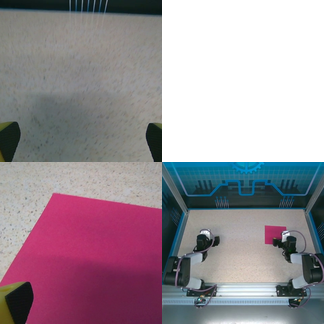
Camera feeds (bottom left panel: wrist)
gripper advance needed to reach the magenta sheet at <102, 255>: 9.3cm
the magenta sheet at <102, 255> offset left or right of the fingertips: left: 0.2cm
